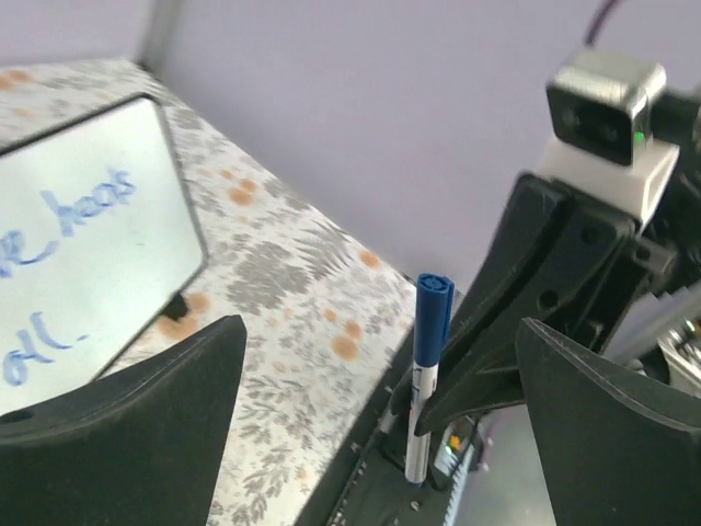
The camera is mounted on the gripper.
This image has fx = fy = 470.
Operator: For this image, determine the depth of the whiteboard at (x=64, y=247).
Robot: 38.7 centimeters
Operator: Is 4 centimeters more than the distance from the fingertips to the pen?
Robot: yes
Operator: Tell me which way, left or right, the TCP should go for the whiteboard.
Robot: left
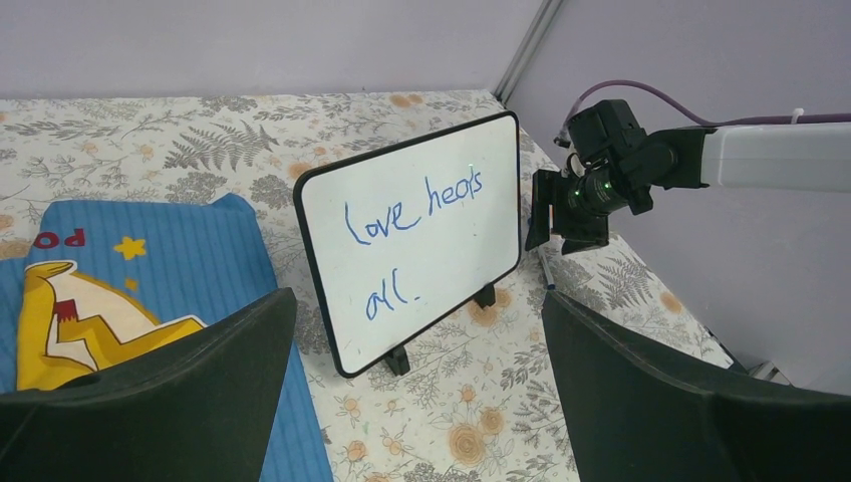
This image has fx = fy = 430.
Operator: For this image, determine the depth of the whiteboard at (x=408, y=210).
Robot: 42.4 centimeters
Operator: Tell me which way, left or right, the TCP should go for the whiteboard.
Robot: left
